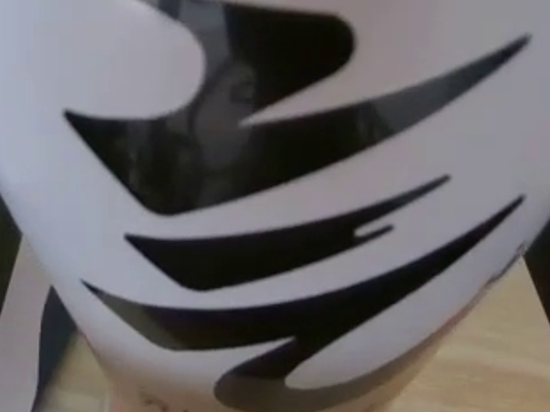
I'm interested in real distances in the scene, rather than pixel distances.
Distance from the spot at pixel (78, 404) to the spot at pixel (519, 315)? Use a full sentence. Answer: From the spot at pixel (519, 315) to the spot at pixel (78, 404) it is 155 millimeters.
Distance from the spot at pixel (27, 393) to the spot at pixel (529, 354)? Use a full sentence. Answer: From the spot at pixel (529, 354) to the spot at pixel (27, 393) it is 163 millimeters.
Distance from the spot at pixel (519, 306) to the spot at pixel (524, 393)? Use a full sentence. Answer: From the spot at pixel (524, 393) to the spot at pixel (519, 306) it is 33 millimeters.
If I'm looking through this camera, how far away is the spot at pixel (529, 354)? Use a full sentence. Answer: From the look of it, the spot at pixel (529, 354) is 209 millimeters from the camera.
